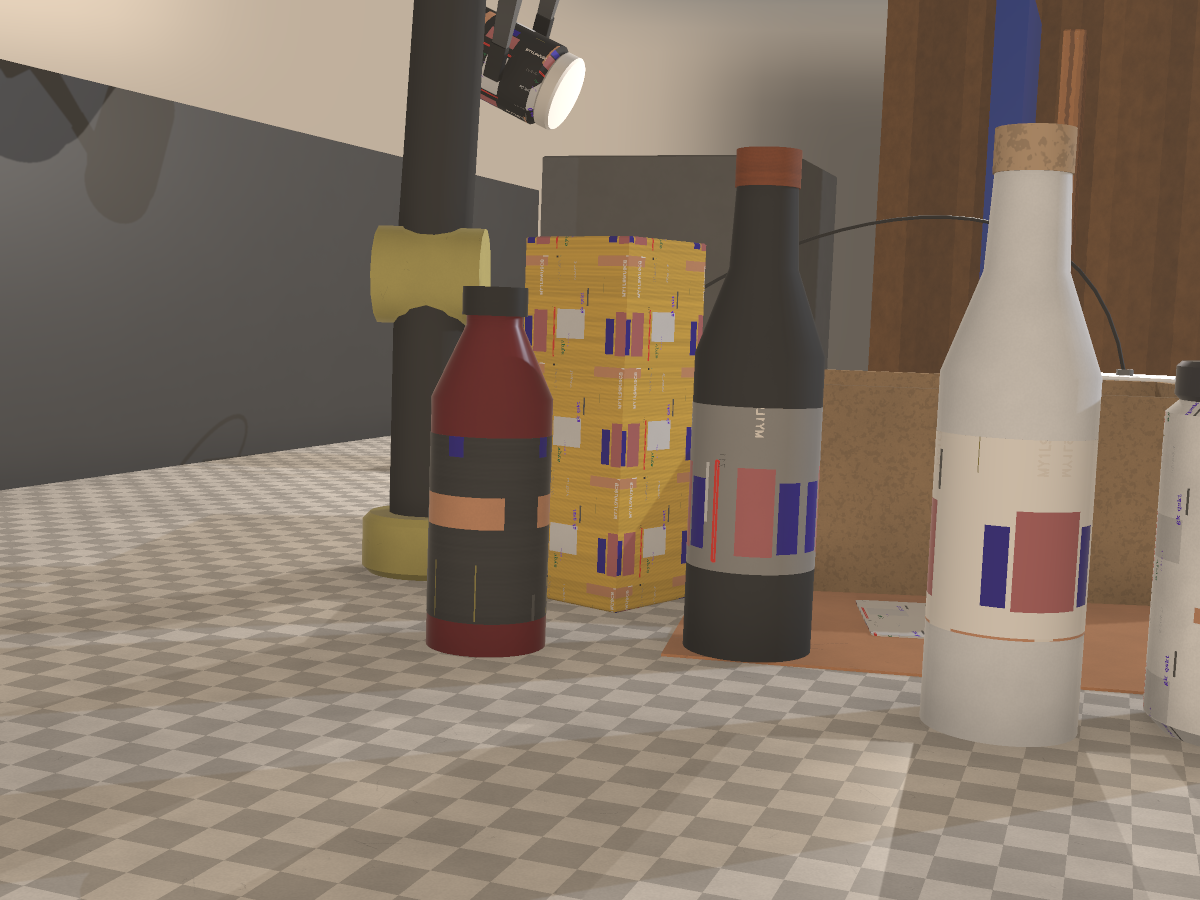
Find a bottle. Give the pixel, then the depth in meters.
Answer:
(1015,469), 0.512 meters

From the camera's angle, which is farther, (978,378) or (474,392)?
(474,392)

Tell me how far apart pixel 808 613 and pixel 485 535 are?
15.4 cm

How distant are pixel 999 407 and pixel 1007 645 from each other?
0.09 metres

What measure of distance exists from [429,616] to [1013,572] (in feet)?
0.87

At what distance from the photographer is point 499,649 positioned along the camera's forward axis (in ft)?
2.06

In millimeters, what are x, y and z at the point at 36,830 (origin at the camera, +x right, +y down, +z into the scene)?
(-164, 111, 405)

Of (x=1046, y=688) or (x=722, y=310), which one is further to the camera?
(x=722, y=310)

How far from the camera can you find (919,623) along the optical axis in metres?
0.72

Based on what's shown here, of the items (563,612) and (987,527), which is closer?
(987,527)

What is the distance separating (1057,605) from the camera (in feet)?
1.70

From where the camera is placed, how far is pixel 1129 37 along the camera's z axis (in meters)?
5.03

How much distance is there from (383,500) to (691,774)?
0.68 m

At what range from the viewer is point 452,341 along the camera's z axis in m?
0.80

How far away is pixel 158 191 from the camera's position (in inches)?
49.27

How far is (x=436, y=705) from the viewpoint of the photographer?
0.55m

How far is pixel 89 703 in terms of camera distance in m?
0.53

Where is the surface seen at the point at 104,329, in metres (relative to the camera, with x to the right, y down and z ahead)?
(-0.426, -0.103, 1.197)
